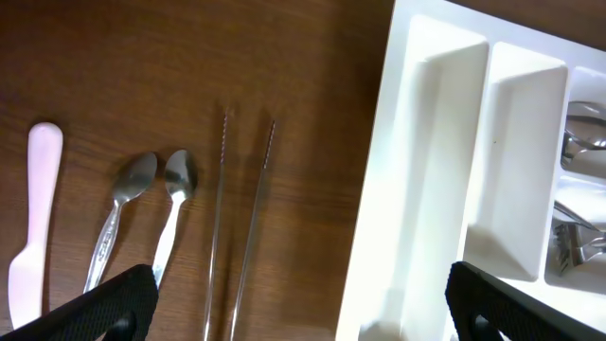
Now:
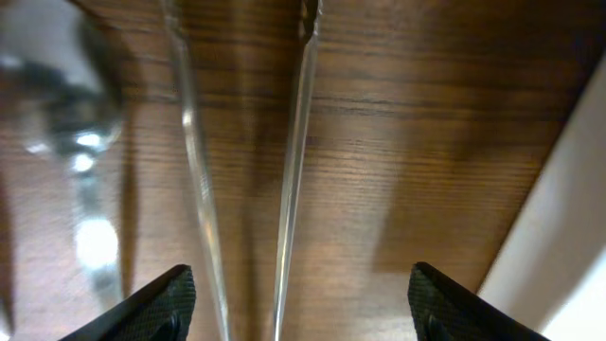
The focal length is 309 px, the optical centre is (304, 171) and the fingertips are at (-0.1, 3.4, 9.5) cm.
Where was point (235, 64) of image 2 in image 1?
[236, 176]
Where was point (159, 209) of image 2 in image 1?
[192, 234]
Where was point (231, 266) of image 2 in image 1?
[218, 272]
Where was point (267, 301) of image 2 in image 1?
[232, 300]
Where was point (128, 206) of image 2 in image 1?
[181, 230]
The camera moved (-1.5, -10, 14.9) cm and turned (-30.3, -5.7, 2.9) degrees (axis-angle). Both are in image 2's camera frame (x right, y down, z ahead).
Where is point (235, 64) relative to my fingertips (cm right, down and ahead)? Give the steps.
In image 1: (236, 176)
Lens distortion: small
Corrected for the turn = (236, 176) rotated by (30.3, 5.7, -2.9) degrees = (257, 2)
Shift in y = 2 - 64 = -62 px
Pixels from centre = 2 - 171 = -169 px
Depth = (focal length × move down - pixels from centre × move ahead) / shift = (309 × (-10) - (-169) × 14.9) / (-62) = (-3090 - (-2518.1)) / (-62) = -571.9 / (-62) = 9.2 cm
Right of the camera = (x - centre x) × depth / focal length = (235 - 304) × 9.2 / 309 = -2.1 cm
Down from the camera = (y - centre y) × depth / focal length = (64 - 171) × 9.2 / 309 = -3.2 cm
Offset = (right, down, depth) - fingertips = (-2.1, -3.2, 9.2) - (-0.1, 3.4, 9.5) = (-2.0, -6.6, -0.3) cm
Would closing now pinch that exact spot? no
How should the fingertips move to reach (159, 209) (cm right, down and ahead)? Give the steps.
In image 1: (192, 234)
Lens distortion: small
Corrected for the turn = (192, 234) rotated by (30.3, 5.7, -2.9) degrees = (223, 72)
Shift in y = 72 - 209 = -137 px
Pixels from centre = 72 - 171 = -99 px
Depth = (focal length × move down - pixels from centre × move ahead) / shift = (309 × (-10) - (-99) × 14.9) / (-137) = (-3090 - (-1475.1)) / (-137) = -1614.9 / (-137) = 11.8 cm
Right of the camera = (x - centre x) × depth / focal length = (159 - 304) × 11.8 / 309 = -5.5 cm
Down from the camera = (y - centre y) × depth / focal length = (209 - 171) × 11.8 / 309 = 1.5 cm
Offset = (right, down, depth) - fingertips = (-5.5, 1.5, 11.8) - (-0.1, 3.4, 9.5) = (-5.4, -1.9, 2.3) cm
Would closing now pinch that exact spot? no
